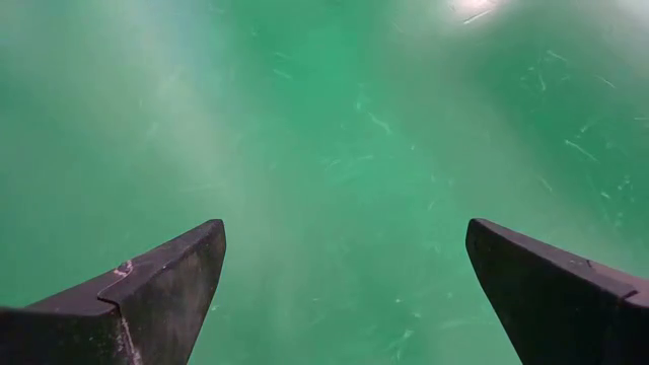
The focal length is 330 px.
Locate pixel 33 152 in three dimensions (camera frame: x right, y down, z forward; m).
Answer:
(-0.187, -0.020, 0.210)

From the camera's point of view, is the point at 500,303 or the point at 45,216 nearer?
the point at 500,303

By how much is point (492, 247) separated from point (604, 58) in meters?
0.249

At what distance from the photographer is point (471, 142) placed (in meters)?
0.216

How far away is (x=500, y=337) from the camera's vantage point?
172mm

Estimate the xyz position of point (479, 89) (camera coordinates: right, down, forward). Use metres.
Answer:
(0.110, -0.066, 0.232)

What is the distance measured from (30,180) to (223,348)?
160 mm

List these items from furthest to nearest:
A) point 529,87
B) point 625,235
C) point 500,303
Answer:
point 529,87
point 625,235
point 500,303

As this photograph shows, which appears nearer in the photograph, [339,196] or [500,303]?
[500,303]

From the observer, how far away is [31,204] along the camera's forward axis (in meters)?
0.197

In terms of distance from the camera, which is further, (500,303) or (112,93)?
(112,93)

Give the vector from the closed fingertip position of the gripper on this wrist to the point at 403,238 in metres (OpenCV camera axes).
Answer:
(0.035, 0.014, 0.082)

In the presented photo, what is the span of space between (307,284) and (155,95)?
16.5 centimetres

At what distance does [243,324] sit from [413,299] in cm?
9.2

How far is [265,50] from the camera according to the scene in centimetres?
24.3

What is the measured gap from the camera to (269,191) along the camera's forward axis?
7.94 inches

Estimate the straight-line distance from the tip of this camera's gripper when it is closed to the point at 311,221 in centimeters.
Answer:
8.7

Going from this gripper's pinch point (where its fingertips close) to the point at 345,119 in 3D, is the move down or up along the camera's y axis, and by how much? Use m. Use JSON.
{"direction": "up", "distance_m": 0.061}

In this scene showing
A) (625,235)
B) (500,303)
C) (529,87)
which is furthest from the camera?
(529,87)

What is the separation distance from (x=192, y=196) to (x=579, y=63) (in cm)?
29.1

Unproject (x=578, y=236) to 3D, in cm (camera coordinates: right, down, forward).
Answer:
(15.1, 3.2, 19.3)

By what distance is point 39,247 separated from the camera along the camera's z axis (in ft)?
0.614

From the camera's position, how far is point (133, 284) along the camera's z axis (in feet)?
0.208

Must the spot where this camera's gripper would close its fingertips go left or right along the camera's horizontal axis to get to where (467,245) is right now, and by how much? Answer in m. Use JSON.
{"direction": "right", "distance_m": 0.037}

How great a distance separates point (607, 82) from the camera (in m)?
0.236

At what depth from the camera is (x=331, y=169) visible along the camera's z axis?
20.7 centimetres

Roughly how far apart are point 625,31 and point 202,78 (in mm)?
324
